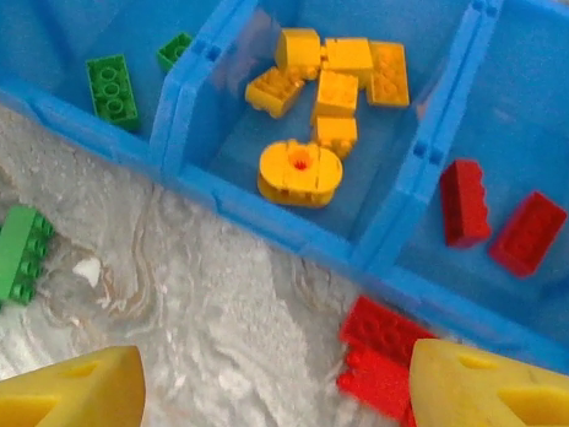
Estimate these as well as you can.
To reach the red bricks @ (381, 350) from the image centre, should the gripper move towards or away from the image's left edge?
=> Away from
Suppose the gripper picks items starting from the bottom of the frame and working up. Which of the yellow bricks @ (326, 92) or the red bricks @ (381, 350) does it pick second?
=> The yellow bricks
